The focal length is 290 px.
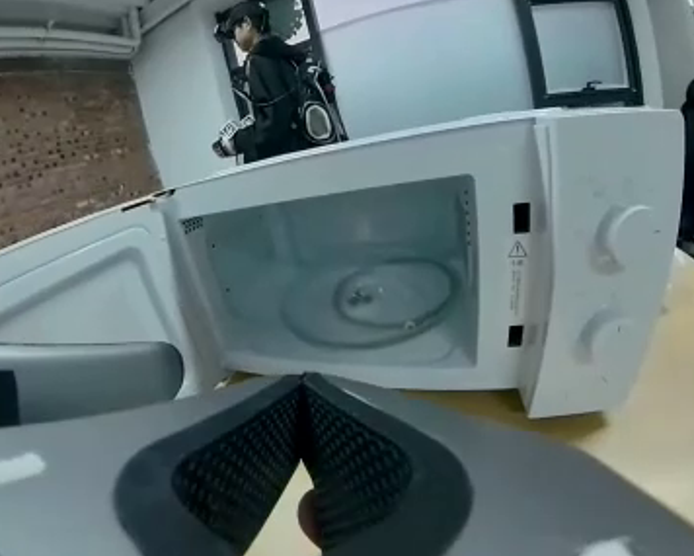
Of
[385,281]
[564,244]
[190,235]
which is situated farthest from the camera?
[385,281]

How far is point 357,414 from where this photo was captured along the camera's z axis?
8.5 centimetres

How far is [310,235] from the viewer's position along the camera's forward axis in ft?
1.66

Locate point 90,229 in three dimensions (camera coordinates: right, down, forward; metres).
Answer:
(-0.219, -0.037, 0.194)

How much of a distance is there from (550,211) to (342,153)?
0.481 ft

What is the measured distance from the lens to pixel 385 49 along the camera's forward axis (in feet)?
6.15

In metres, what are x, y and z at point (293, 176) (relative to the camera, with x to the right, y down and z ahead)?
(-0.041, -0.080, 0.218)

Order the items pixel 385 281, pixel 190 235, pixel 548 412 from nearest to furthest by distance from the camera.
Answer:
pixel 548 412 → pixel 190 235 → pixel 385 281

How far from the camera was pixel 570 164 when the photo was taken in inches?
5.89

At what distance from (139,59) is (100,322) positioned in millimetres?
3481

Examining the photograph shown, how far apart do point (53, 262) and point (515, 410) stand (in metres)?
0.41

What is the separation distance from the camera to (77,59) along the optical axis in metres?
1.61

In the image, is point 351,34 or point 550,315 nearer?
point 550,315

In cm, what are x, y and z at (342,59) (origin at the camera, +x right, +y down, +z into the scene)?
(0.4, -172.8, 196.4)

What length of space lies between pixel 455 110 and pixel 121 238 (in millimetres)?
2393

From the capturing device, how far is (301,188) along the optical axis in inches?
8.71

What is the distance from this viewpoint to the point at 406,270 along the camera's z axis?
44.2cm

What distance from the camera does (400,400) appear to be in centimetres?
9.1

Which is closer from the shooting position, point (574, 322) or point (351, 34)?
point (574, 322)

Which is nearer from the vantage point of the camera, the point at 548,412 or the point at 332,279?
the point at 548,412

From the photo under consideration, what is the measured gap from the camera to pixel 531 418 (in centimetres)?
23.5

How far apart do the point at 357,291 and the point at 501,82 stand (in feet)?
7.63

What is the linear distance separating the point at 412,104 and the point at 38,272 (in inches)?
95.34
